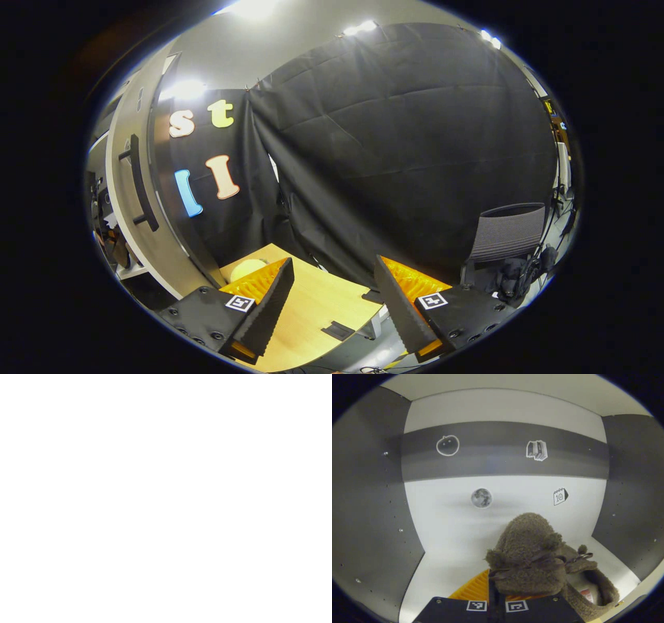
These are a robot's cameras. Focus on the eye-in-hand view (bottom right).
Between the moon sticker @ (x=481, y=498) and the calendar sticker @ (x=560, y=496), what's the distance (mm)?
169

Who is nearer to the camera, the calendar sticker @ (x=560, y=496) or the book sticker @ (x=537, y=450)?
book sticker

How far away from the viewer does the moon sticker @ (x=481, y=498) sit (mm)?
236

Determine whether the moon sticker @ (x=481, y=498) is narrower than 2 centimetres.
Nope

